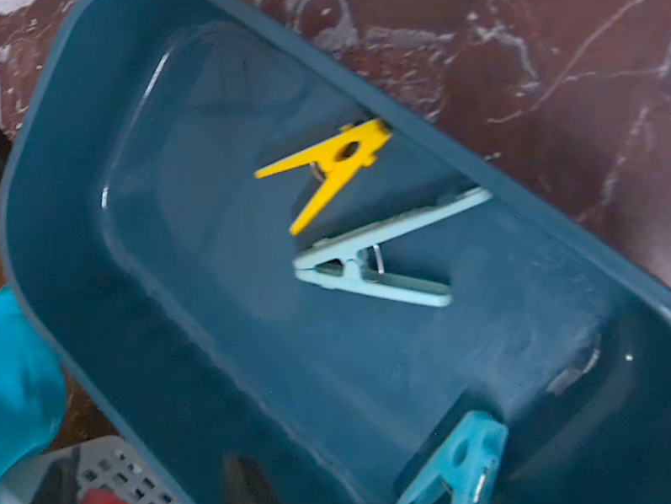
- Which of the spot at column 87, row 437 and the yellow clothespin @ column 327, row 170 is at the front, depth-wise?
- the yellow clothespin @ column 327, row 170
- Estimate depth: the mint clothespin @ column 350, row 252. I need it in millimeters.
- 244 millimeters
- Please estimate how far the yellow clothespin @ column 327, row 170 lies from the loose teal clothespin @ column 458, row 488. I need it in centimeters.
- 12.1 centimeters
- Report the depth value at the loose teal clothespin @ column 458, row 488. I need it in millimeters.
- 252 millimeters
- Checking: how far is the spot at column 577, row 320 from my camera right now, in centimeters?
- 23.9 centimeters
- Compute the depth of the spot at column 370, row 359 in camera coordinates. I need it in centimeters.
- 26.6 centimeters
